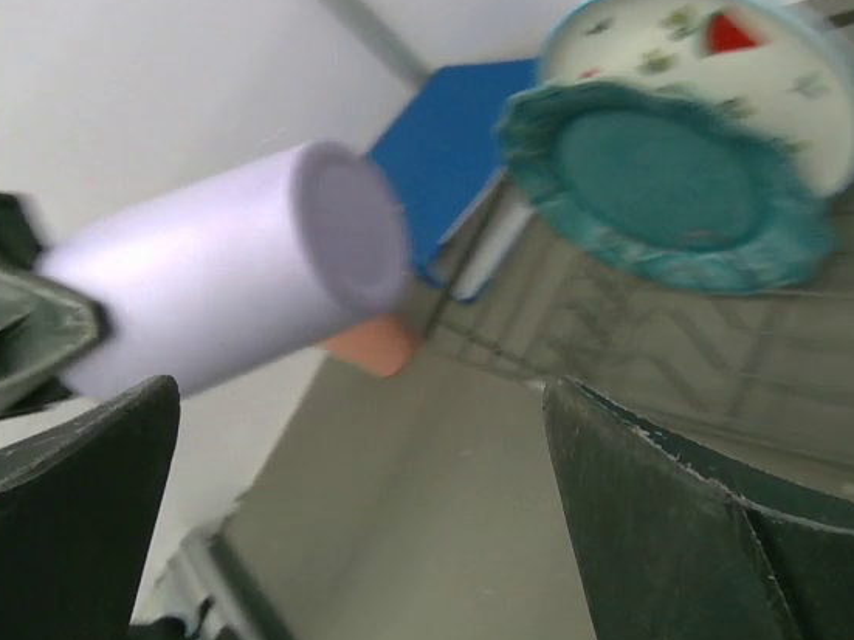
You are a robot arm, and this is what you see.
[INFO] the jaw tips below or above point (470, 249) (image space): below
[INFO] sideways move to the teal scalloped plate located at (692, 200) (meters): right 0.201
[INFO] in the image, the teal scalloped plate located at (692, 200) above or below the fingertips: above
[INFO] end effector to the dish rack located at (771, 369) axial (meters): 0.130
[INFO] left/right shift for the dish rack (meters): right 0.251
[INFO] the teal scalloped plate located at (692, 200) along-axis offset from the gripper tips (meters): 0.211
